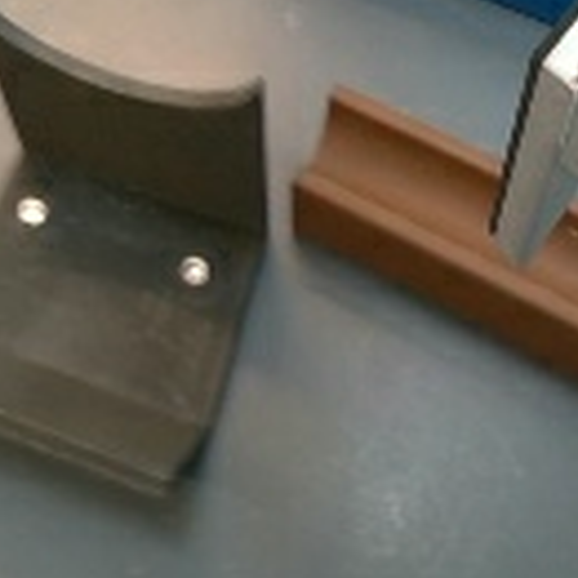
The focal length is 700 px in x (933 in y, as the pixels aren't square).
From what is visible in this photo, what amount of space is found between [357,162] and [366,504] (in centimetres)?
10.9

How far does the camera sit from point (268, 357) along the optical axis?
0.290 m

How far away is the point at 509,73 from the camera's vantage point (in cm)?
34.8

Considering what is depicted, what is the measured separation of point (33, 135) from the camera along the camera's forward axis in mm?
312

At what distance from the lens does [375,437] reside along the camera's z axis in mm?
277

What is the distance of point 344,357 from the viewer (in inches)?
11.41

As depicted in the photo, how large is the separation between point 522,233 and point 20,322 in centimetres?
22.3

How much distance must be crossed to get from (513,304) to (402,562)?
0.085m

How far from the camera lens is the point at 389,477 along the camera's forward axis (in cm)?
27.1

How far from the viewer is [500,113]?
0.338 metres

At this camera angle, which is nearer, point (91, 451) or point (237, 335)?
point (91, 451)

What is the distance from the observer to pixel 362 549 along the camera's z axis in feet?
0.858

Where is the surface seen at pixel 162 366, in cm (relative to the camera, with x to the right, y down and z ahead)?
(-5.0, 2.2, 28.2)

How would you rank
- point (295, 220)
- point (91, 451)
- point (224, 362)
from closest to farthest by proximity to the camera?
point (91, 451), point (224, 362), point (295, 220)

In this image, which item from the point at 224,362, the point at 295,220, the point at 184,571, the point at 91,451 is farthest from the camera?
the point at 295,220

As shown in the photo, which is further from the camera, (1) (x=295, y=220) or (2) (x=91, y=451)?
(1) (x=295, y=220)

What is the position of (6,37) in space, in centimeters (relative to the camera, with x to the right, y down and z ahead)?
(-11.1, -7.4, 27.1)

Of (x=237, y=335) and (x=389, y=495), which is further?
(x=237, y=335)

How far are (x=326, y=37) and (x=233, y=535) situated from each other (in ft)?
0.641

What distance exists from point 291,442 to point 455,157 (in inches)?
4.43

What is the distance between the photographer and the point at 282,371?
11.33 inches

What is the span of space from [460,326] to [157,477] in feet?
0.439

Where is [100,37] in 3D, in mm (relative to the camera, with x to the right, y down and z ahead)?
(-99, -99, 359)
